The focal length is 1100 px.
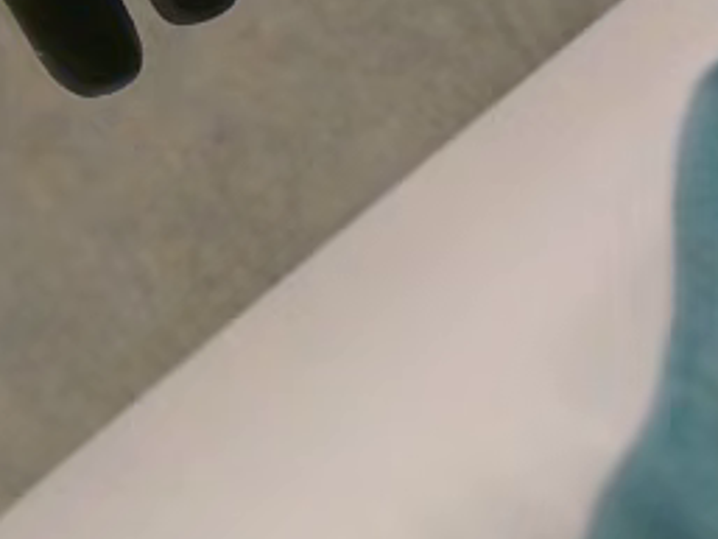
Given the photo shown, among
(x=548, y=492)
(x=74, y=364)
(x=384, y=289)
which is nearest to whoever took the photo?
(x=548, y=492)

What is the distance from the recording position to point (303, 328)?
0.664 meters

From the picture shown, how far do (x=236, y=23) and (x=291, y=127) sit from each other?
7.4 centimetres

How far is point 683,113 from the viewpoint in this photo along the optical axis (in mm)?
549

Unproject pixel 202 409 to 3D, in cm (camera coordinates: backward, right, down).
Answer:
(-66.1, -9.0, 8.3)

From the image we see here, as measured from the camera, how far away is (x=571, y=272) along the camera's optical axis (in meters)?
0.505

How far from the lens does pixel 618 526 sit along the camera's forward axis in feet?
1.128

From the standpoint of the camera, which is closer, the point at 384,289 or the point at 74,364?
the point at 384,289

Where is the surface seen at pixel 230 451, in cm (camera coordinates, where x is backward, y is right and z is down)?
(-58.9, -6.6, 9.6)

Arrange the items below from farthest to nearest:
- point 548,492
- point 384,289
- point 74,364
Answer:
1. point 74,364
2. point 384,289
3. point 548,492

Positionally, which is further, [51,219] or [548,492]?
[51,219]

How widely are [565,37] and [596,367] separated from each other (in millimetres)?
390

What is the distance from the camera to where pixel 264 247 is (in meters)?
0.747

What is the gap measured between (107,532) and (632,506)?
0.354m

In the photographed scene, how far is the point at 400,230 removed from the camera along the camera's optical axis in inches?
26.93

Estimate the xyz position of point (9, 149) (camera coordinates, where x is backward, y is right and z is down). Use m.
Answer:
(-0.696, -0.209, -0.073)

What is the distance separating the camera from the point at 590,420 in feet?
1.327

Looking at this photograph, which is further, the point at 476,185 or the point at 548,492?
the point at 476,185

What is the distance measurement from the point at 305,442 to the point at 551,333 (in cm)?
14.1

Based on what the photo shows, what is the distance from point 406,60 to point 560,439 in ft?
1.282

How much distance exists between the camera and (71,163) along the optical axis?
70.5cm

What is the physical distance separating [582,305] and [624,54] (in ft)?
0.856

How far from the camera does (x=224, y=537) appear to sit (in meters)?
0.518
